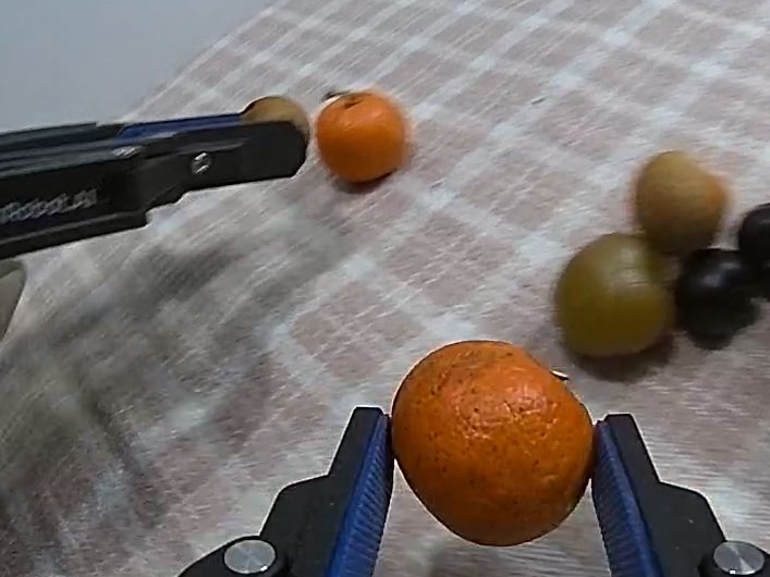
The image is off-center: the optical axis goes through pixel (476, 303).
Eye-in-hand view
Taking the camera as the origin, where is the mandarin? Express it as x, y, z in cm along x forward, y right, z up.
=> 10.5, 0.1, -2.9
